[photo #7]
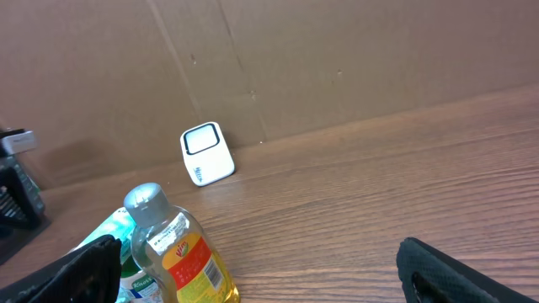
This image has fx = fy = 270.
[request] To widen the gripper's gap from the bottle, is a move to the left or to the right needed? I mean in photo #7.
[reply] Right
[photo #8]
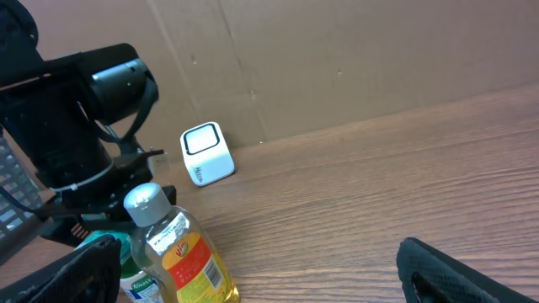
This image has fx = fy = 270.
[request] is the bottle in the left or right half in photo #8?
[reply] Left
